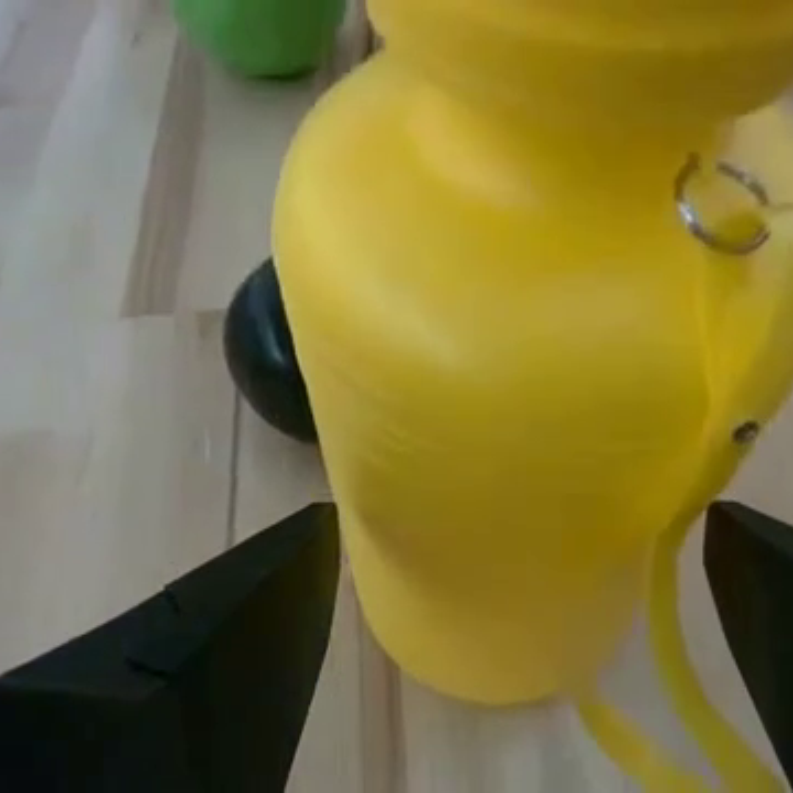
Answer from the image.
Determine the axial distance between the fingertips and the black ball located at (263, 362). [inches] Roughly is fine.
approximately 3 in
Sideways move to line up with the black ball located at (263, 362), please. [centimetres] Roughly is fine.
left: 6 cm
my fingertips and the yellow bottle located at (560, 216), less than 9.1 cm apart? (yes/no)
yes
